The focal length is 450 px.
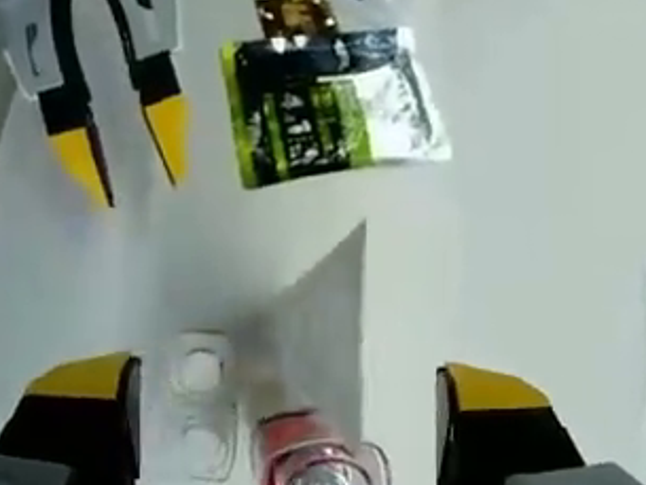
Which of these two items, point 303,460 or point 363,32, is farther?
point 363,32

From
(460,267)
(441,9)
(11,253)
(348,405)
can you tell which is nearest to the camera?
(348,405)

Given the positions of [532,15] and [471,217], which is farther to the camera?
[532,15]

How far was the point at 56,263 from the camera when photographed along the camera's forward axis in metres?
0.262

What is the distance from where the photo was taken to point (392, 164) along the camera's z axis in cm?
32.3

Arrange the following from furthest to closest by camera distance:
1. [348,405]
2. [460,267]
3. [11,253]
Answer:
[460,267], [11,253], [348,405]

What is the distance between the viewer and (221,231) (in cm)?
28.9

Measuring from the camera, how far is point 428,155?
1.083 ft

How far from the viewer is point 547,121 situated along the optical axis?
0.364 metres

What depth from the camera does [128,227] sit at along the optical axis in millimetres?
277

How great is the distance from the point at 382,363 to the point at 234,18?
0.928 feet

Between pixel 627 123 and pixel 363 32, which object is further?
pixel 627 123

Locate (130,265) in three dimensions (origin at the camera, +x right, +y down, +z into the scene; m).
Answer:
(-0.123, 0.018, 0.273)

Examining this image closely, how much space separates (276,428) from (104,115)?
24.8cm

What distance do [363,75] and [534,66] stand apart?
183 millimetres

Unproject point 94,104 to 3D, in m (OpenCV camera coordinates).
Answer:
(-0.166, -0.095, 0.285)

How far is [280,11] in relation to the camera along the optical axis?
32.8cm

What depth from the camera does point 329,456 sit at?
12.4cm

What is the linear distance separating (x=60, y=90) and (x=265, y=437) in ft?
0.571

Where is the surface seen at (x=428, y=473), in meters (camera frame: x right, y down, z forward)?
(0.077, 0.169, 0.288)

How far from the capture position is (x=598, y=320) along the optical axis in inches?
13.34

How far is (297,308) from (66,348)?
0.618ft

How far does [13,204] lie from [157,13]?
184mm
